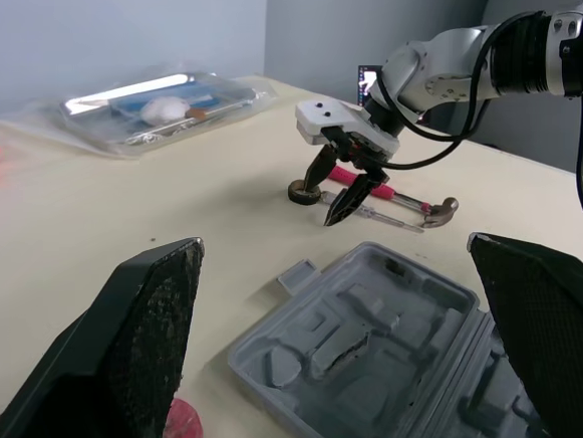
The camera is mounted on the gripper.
The camera is separated from the spot at pixel (208, 201) by 44.5 centimeters.
Measured from the camera, the closer of the spot at pixel (326, 196) and the spot at pixel (444, 271) is the spot at pixel (444, 271).
The depth of the hammer at (410, 203) is 48.0 centimeters.
The estimated depth of the spot at pixel (369, 272) from the camera is 35.4 centimeters.
From the viewpoint of this photo, the spot at pixel (381, 402) is 24.4 centimeters away.
In the depth comparison of the spot at pixel (501, 295) and the spot at pixel (321, 132), the closer one is the spot at pixel (501, 295).
